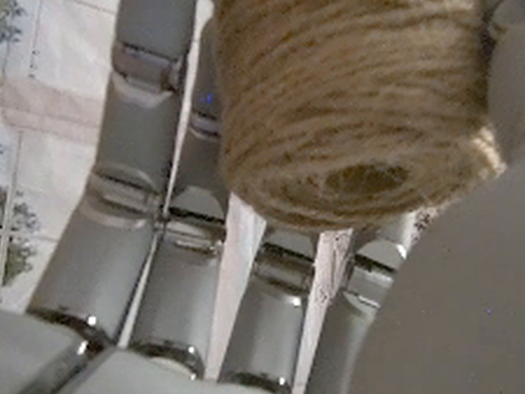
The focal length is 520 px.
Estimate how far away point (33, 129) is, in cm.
42.4
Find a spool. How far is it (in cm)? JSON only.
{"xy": [351, 10], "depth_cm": 9.1}
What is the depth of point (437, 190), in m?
0.101
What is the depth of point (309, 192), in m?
0.102
